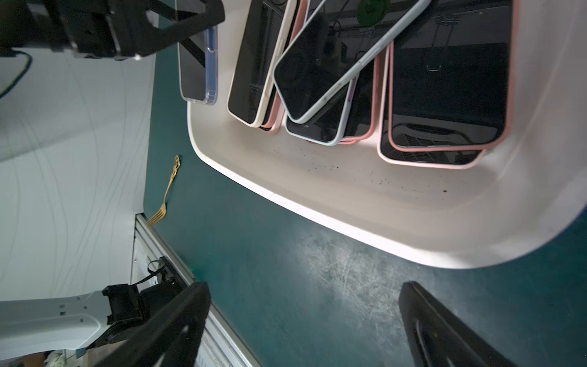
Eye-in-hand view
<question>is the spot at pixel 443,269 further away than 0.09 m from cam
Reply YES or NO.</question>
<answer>YES</answer>
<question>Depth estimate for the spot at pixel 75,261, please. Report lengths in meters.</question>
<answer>0.561 m or so.</answer>
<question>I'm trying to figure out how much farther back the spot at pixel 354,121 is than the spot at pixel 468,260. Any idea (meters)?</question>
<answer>About 0.093 m.</answer>
